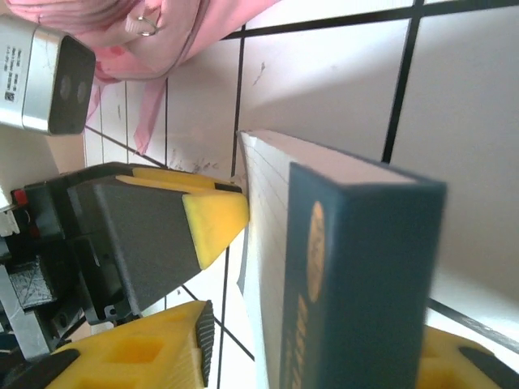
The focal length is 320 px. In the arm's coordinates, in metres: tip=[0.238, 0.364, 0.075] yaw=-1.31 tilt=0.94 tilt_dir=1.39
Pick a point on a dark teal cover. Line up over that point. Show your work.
Dark teal cover: at (358, 267)
Going straight down, the gripper lands at: (381, 268)
Gap right in the picture ≈ 0.043 m (measured in the arm's xy plane; from this camera angle, the point appears left of the landing spot)
Gap up in the picture ≈ 0.030 m
Picture right, in the arm's axes = (cos(yaw), sin(yaw)) = (cos(-1.31), sin(-1.31)) = (0.258, -0.966)
Picture up, in the arm's axes = (-sin(yaw), cos(yaw)) = (0.966, 0.258)
Move = gap right × picture right + gap up × picture up = 0.043 × (0.258, -0.966) + 0.030 × (0.966, 0.258) = (0.040, -0.034) m
Goal = tip + move = (0.238, 0.364) + (0.040, -0.034) = (0.278, 0.330) m
Length of the move = √(0.040² + (-0.034)²) = 0.052 m
Lined up before moving (within 0.02 m)? 0.052 ≥ 0.02, so no
